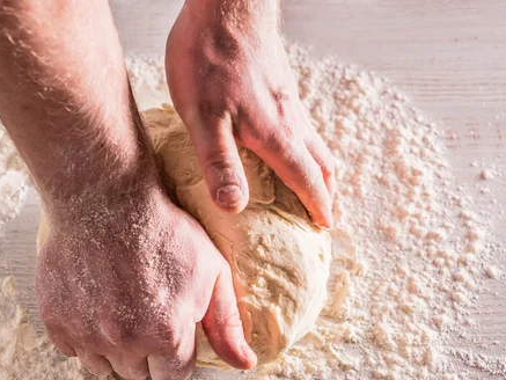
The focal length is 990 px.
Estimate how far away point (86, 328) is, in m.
0.642
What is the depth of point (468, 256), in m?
0.767
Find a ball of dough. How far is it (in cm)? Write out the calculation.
Pixel: (248, 242)
Endpoints: (155, 110), (308, 330)
Apparent span = √((308 − 155)² + (330 − 110)²) = 268 px
Actual span ≈ 18.5 cm
Depth = focal length × actual span / apparent span = 990 × 18.5 / 268 = 68.3 cm
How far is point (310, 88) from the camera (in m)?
0.849
